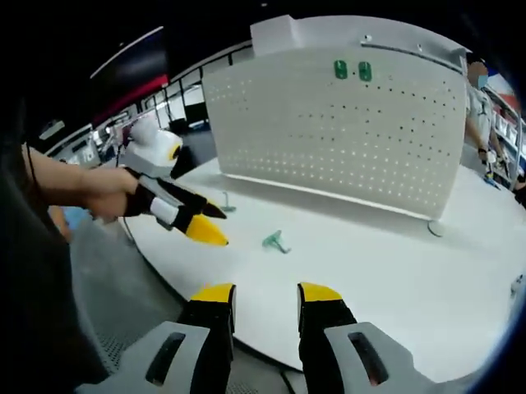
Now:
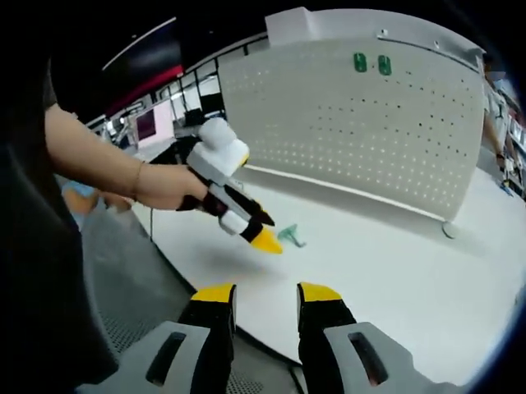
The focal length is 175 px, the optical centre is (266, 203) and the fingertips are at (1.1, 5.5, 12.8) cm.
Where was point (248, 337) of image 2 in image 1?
[239, 344]
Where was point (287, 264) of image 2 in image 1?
[274, 270]
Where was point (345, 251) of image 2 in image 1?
[330, 254]
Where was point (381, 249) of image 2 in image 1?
[366, 251]
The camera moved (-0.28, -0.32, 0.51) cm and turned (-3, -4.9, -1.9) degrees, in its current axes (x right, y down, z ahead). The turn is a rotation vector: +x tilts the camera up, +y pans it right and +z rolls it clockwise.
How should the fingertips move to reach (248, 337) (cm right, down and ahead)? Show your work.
Same point in image 1: (239, 344)
Lens distortion: too large to triangulate
Depth by eye ≈ 18.1 cm
Right of the camera ≈ -2.3 cm
Down from the camera ≈ 18.0 cm
Offset = (right, down, depth) - fingertips = (-2.3, 18.0, 18.1) - (1.1, 5.5, 12.8) = (-3.4, 12.5, 5.3) cm
Between the fingers? no
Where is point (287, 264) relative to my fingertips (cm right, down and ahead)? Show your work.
Same point in image 1: (274, 270)
Lens distortion: small
With the camera's turn undone = (274, 270) rotated by (3, 4.9, 1.9) degrees = (287, 261)
Parallax in y = 261 - 264 = -3 px, too small to triangulate
Depth by eye ≈ 27.2 cm
Right of the camera ≈ 3.5 cm
Down from the camera ≈ 10.1 cm
Offset = (right, down, depth) - fingertips = (3.5, 10.1, 27.2) - (1.1, 5.5, 12.8) = (2.4, 4.6, 14.4) cm
Between the fingers? no
